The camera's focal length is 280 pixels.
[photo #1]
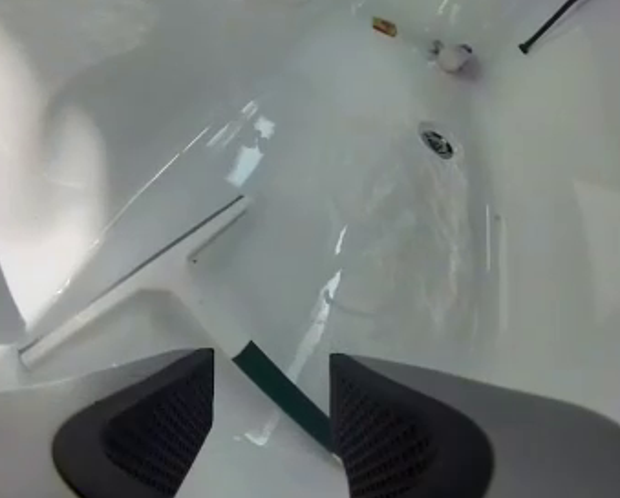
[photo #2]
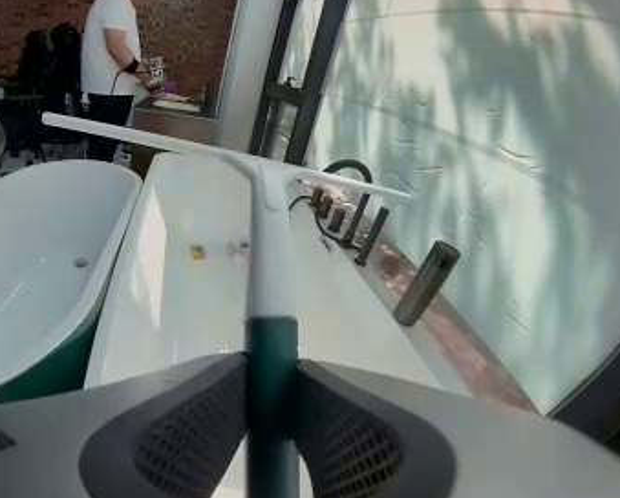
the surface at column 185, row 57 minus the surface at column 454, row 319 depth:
195cm
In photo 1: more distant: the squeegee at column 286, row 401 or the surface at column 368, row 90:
the surface at column 368, row 90
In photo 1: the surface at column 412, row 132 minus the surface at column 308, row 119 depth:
6cm
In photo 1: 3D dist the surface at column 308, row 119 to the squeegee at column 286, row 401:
36cm
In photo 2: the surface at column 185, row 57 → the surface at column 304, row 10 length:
202cm
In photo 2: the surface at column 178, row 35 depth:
248cm
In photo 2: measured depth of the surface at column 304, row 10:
148cm
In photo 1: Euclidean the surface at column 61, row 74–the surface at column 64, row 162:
7cm
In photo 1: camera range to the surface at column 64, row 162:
17cm
